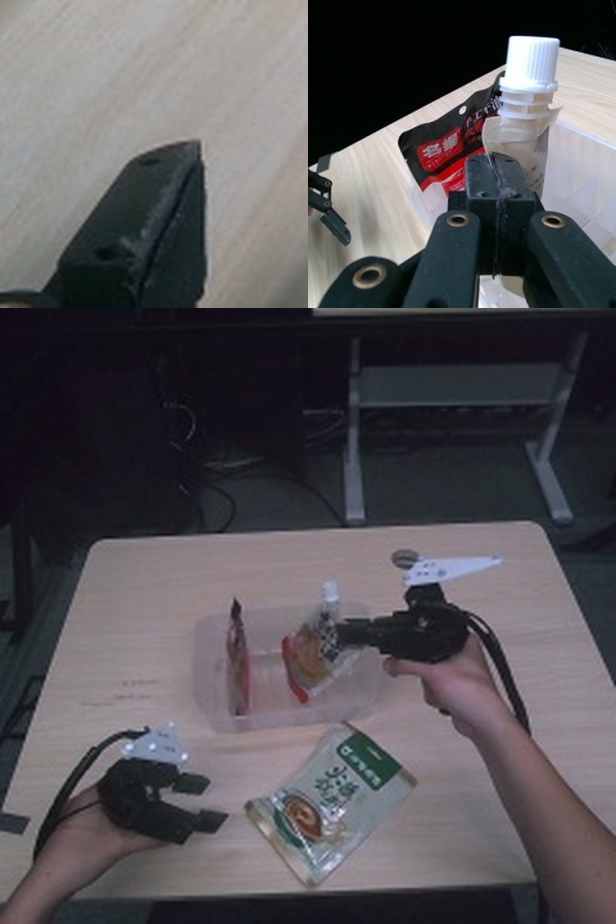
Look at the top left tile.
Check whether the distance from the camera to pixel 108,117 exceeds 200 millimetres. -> no
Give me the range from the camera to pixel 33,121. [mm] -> It's 148 millimetres away.
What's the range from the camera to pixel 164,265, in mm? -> It's roughly 80 millimetres from the lens.
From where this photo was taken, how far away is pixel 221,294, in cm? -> Looks like 13.5 centimetres.
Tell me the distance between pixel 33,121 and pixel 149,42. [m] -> I'd say 0.030 metres.
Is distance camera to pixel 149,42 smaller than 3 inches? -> no
